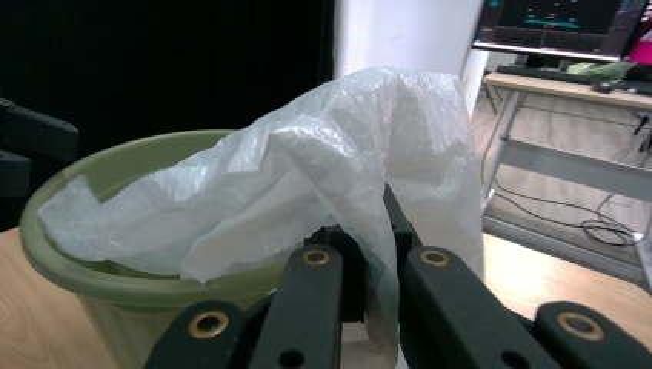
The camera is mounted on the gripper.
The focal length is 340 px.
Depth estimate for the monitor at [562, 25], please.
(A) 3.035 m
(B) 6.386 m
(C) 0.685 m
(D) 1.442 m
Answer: (D) 1.442 m
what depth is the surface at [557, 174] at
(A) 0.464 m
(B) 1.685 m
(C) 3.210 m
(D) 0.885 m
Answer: (B) 1.685 m
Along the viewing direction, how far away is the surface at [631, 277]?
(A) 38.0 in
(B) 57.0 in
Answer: (B) 57.0 in
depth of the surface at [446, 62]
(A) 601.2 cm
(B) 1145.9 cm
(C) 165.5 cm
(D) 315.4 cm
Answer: (C) 165.5 cm
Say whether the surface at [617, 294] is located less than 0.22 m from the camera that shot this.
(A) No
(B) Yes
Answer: (A) No
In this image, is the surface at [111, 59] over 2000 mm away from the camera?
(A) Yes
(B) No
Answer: (B) No
